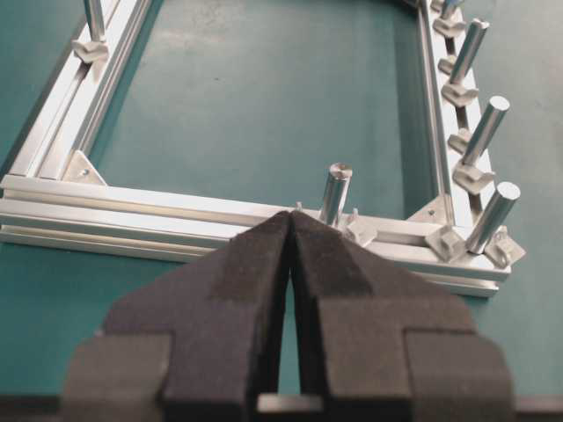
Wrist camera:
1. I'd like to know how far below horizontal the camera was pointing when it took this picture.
52 degrees
